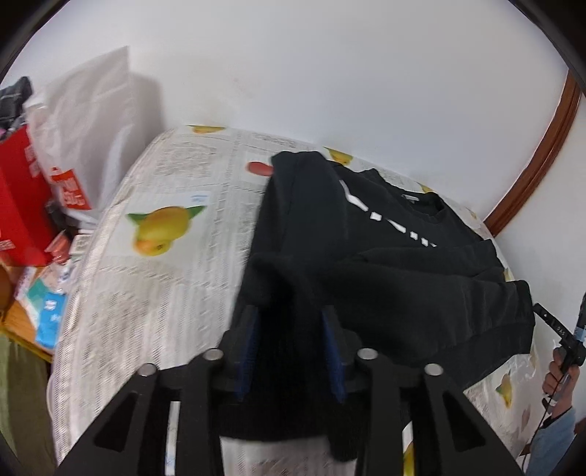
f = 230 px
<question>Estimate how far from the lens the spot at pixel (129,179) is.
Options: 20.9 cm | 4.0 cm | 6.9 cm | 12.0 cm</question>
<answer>20.9 cm</answer>
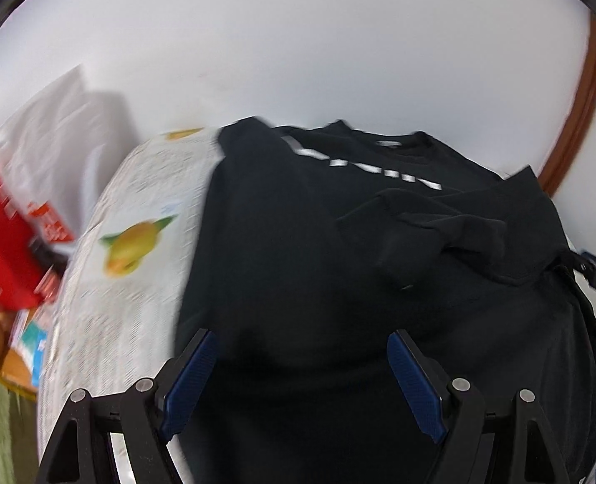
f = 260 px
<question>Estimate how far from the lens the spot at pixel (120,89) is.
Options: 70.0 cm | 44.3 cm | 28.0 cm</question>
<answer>28.0 cm</answer>
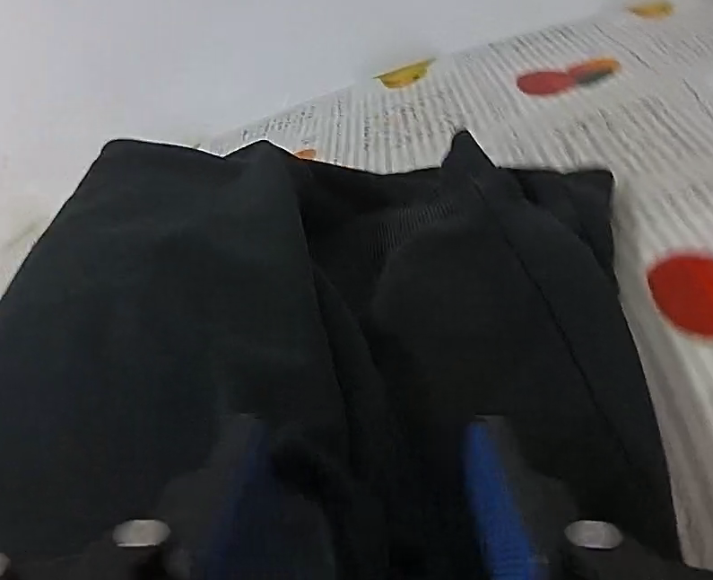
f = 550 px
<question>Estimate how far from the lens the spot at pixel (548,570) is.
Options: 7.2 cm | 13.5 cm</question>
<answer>7.2 cm</answer>
